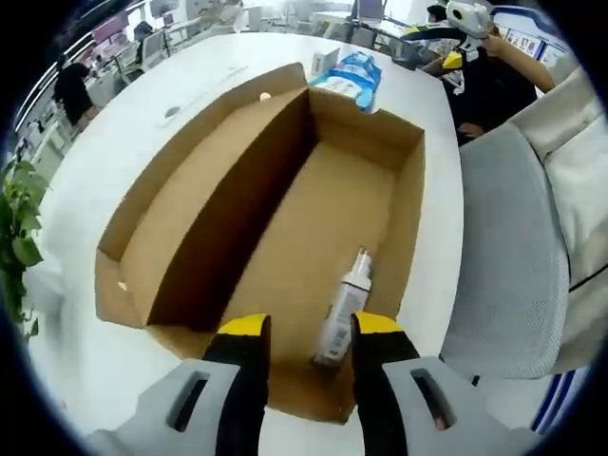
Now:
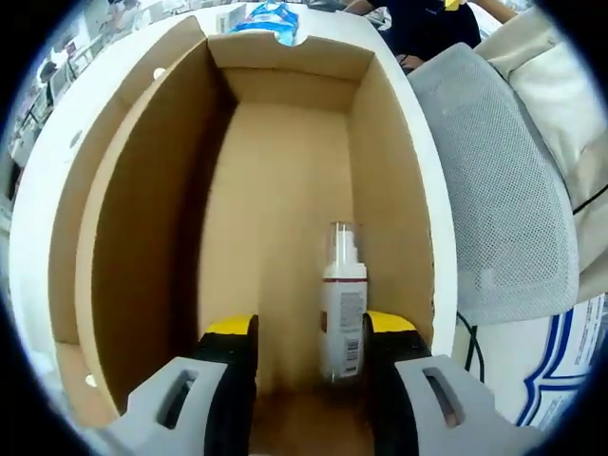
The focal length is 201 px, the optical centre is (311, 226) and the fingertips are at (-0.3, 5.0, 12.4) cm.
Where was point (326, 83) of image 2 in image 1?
[386, 146]
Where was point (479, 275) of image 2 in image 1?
[478, 331]
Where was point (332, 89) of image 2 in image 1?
[390, 152]
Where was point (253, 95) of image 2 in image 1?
[332, 138]
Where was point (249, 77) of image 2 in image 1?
[332, 125]
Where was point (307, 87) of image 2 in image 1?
[372, 145]
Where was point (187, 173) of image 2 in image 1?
[270, 183]
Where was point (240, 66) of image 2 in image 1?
[327, 116]
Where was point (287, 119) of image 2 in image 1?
[352, 165]
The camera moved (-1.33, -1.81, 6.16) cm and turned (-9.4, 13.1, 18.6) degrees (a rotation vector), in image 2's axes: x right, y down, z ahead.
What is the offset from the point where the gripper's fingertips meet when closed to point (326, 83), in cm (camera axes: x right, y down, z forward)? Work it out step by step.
Same point in image 1: (386, 146)
Lens distortion: too large to triangulate
Estimated depth ≈ 16.4 cm
Right of the camera ≈ 1.5 cm
Down from the camera ≈ -14.3 cm
Offset = (right, down, depth) − fingertips = (1.5, -14.3, 16.4) − (-0.3, 5.0, 12.4) = (1.8, -19.3, 4.0) cm
If I closed now, would that point be between the fingertips? no
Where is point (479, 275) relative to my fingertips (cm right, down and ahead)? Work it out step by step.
Same point in image 1: (478, 331)
Lens distortion: too large to triangulate
Estimated depth ≈ 16.6 cm
Right of the camera ≈ 19.4 cm
Down from the camera ≈ 5.7 cm
Offset = (right, down, depth) − fingertips = (19.4, 5.7, 16.6) − (-0.3, 5.0, 12.4) = (19.7, 0.7, 4.2) cm
If I closed now, would that point be between the fingertips? no
